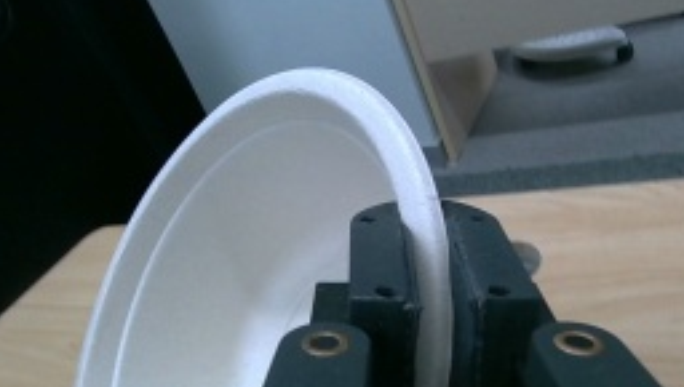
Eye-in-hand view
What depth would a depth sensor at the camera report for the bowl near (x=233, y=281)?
about 20.3 centimetres
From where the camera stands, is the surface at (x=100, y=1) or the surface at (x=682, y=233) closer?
the surface at (x=682, y=233)
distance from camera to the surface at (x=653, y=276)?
about 34.3 centimetres
